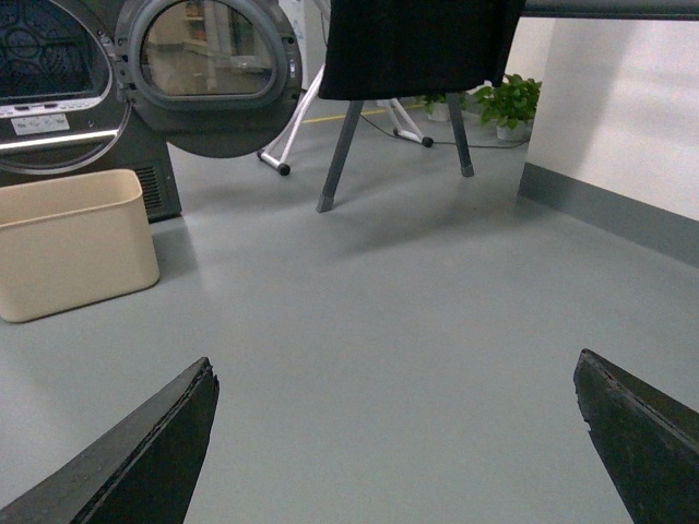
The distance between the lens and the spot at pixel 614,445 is 3.4 inches.
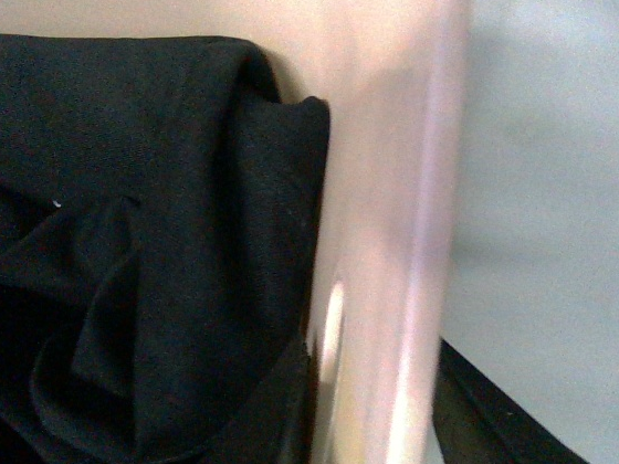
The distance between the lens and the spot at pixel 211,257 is 4.3 inches.
